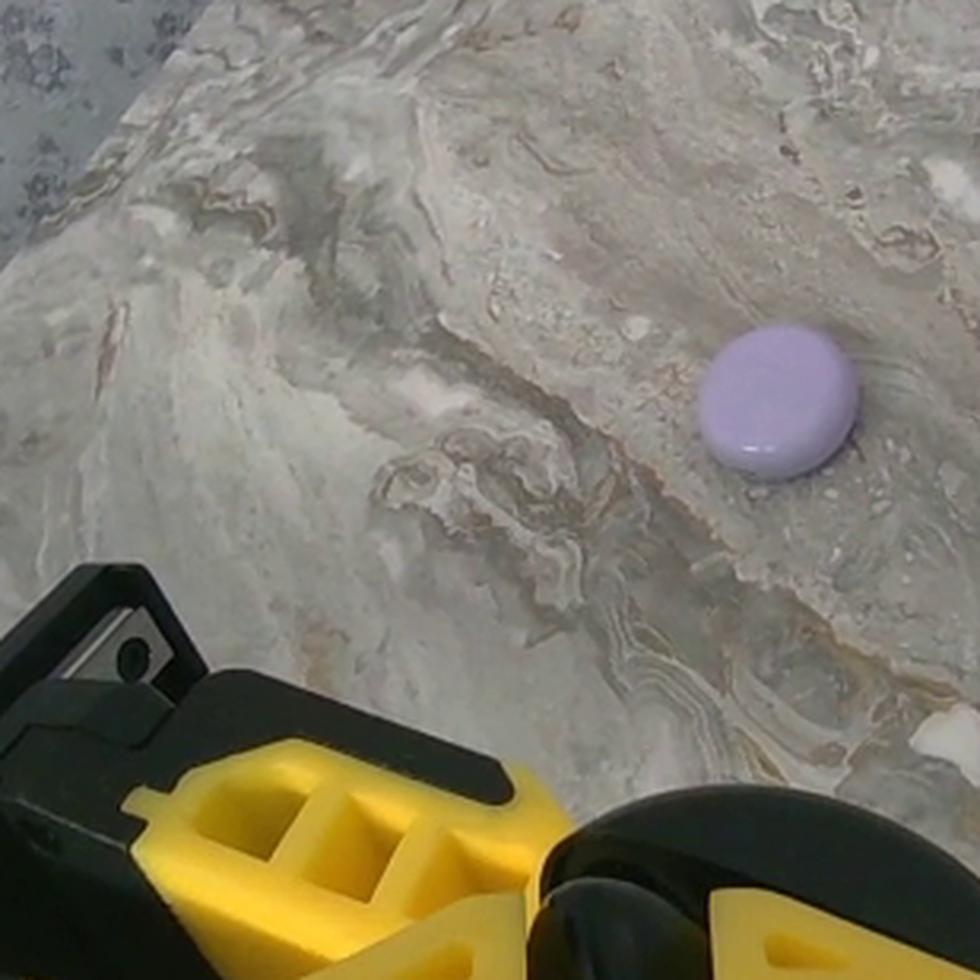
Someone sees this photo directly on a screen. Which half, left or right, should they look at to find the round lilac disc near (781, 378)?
right
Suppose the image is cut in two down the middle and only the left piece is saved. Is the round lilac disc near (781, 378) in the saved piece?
no
